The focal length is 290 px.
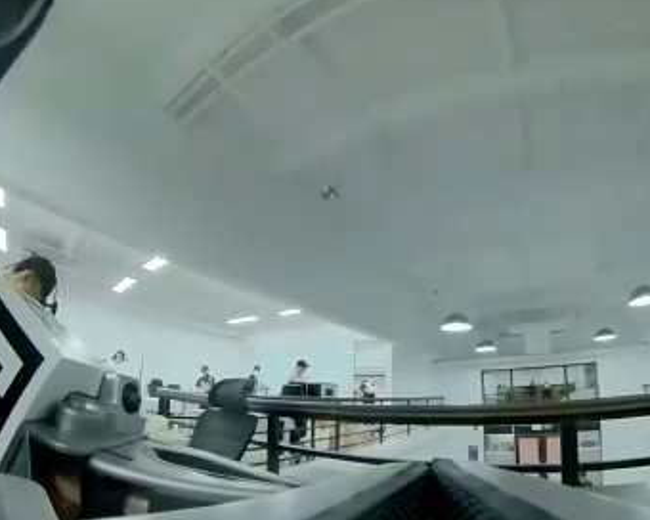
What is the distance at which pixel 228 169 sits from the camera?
3.28 m

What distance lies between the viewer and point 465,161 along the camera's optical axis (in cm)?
290.7

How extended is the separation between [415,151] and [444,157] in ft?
1.04

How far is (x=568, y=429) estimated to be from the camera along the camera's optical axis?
1.954 ft

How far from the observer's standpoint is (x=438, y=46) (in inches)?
80.61

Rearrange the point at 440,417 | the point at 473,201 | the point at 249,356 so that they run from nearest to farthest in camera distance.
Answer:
1. the point at 440,417
2. the point at 473,201
3. the point at 249,356

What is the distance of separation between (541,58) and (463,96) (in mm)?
763

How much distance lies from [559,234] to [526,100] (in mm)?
2229

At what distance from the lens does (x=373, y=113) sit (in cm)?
275.4

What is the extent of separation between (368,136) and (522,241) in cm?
270.3

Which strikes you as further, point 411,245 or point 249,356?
point 249,356

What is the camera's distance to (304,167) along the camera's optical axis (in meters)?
3.52

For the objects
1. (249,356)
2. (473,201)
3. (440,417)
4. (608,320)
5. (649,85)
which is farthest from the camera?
(249,356)

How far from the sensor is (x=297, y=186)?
372.3 centimetres

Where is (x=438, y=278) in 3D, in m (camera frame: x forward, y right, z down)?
(4.873, 1.984, 0.287)

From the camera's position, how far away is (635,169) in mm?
2035

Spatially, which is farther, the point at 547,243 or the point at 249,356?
the point at 249,356

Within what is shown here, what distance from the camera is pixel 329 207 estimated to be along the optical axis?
4061mm

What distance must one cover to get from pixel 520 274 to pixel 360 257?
2834mm

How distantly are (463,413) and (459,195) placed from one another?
121.05 inches

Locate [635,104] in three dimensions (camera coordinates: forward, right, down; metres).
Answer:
(1.574, 2.630, -1.701)

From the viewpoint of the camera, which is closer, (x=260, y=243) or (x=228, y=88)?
(x=228, y=88)

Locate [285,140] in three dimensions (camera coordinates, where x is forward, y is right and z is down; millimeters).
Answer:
(3228, -458, -1268)
